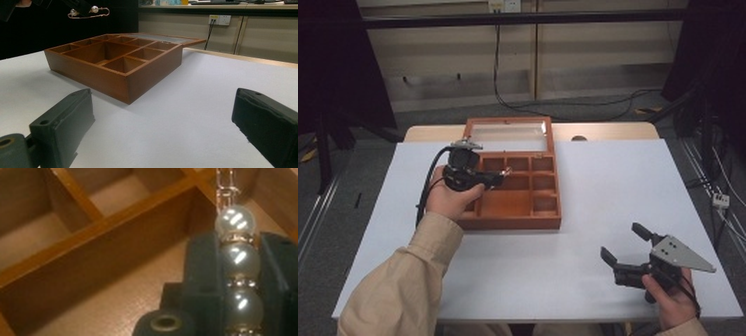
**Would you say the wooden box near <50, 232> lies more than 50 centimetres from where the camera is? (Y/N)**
N

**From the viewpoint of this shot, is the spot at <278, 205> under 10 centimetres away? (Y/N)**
N

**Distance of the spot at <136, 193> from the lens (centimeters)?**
27.3 centimetres

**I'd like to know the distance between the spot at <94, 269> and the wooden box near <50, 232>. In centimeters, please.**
5.2 centimetres

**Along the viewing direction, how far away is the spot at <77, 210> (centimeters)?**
21.2 centimetres

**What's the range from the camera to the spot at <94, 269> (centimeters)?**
21.5 centimetres

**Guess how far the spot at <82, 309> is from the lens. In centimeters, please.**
22.6 centimetres

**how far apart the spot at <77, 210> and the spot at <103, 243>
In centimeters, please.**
2.6 centimetres

